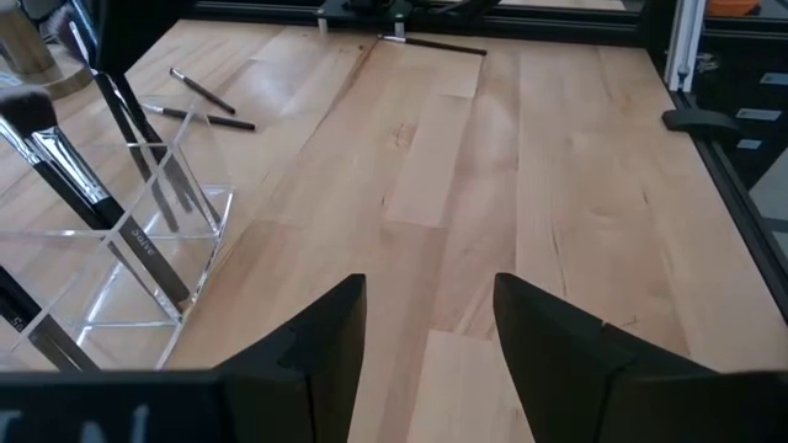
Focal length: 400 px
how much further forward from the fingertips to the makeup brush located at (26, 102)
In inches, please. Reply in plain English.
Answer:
To be level with the makeup brush located at (26, 102), the gripper must still advance 4.5 in.
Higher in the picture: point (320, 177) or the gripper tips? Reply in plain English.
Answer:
Point (320, 177) is higher in the picture.
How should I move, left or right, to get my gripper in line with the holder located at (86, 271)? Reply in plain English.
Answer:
To grasp the holder located at (86, 271), the jaws have to slide left.
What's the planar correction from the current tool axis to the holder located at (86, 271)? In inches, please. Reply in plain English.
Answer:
In gripper coordinates, pointing the fingers straight at the holder located at (86, 271) calls for a shift of 8.4 in to the left and 2.4 in down.
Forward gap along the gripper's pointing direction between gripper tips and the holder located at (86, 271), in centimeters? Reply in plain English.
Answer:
In the pointing direction, the distance still to close between the jaws and the holder located at (86, 271) is 13.5 cm.
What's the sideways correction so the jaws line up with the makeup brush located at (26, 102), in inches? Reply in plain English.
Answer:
In the left-right direction, the makeup brush located at (26, 102) is displaced from the claw by 7.9 in to the left.
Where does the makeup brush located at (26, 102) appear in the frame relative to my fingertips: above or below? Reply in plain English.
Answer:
The makeup brush located at (26, 102) appears above the fingertips in the frame.
